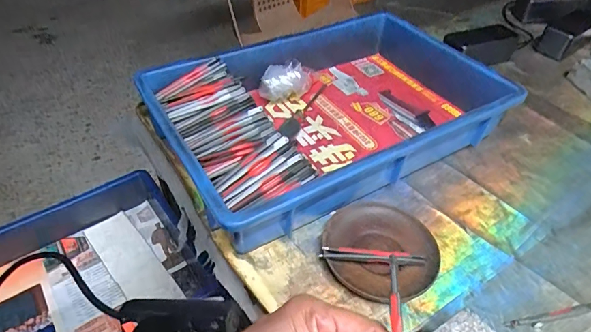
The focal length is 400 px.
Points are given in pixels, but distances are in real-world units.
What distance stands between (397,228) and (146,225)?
45.9 centimetres

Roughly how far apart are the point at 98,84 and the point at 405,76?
3.942ft

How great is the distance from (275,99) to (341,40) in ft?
0.541

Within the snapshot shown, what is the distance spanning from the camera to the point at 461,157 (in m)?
0.531

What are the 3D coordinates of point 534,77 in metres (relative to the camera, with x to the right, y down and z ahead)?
(0.411, -0.152, 0.680)

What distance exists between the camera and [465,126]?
47.1 cm

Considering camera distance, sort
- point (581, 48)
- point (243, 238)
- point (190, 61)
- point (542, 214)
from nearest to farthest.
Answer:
point (243, 238), point (542, 214), point (190, 61), point (581, 48)

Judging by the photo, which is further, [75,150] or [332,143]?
[75,150]

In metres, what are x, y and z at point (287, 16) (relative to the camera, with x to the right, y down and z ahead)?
(-0.023, -0.415, 1.102)

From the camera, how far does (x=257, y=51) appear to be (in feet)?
1.816

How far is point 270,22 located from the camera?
1.069 metres

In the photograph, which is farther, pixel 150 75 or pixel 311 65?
pixel 311 65

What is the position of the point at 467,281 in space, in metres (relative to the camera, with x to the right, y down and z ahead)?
(0.169, 0.114, 0.389)

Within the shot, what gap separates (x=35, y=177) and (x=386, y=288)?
117.5 cm

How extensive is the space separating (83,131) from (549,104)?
1274mm

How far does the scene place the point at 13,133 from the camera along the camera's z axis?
1.274 m

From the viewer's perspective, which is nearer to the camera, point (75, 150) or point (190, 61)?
point (190, 61)

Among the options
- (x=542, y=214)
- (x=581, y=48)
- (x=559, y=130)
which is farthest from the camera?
(x=581, y=48)

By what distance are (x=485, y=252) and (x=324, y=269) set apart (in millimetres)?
171

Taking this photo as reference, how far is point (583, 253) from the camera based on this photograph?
0.426 metres

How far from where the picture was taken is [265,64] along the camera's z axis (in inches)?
22.64

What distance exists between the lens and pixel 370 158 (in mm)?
405

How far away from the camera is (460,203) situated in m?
0.472
